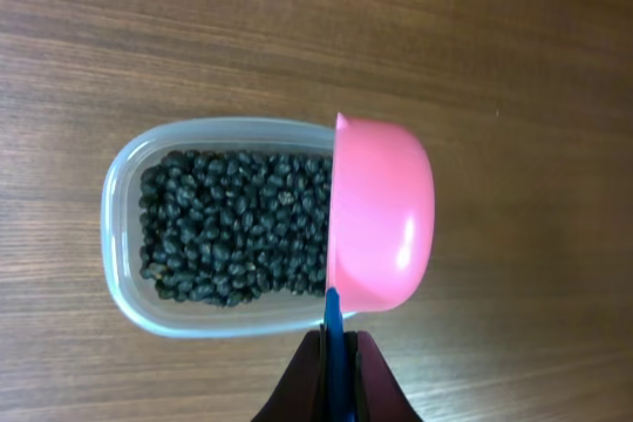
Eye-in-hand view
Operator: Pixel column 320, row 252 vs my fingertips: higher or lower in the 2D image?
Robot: Higher.
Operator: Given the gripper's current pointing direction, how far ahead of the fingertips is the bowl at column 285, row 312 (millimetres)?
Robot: 113 mm.
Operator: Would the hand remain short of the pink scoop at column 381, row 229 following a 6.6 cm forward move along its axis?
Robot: Nope.
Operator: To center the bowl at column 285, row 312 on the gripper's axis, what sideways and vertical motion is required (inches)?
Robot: 1.3 in left / 3.2 in down.
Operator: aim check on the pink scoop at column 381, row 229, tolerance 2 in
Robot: Yep.
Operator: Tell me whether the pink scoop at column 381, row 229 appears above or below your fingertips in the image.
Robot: Above.
